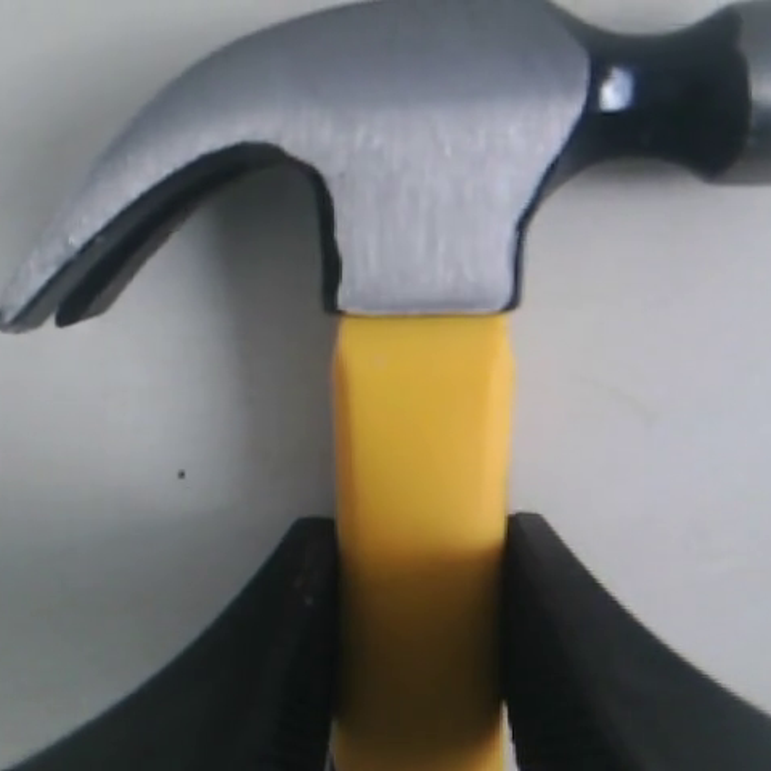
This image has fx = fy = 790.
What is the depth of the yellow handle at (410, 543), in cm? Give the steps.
Real span ≈ 2.0 cm
Endpoints: (341, 543), (501, 543)
Apparent span = 501 - 341 = 160 px
Distance = focal length * real span / apparent span = 790 * 2.0 / 160 = 9.9 cm
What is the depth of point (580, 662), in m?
0.078
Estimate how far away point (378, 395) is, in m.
0.096
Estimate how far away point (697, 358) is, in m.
0.124
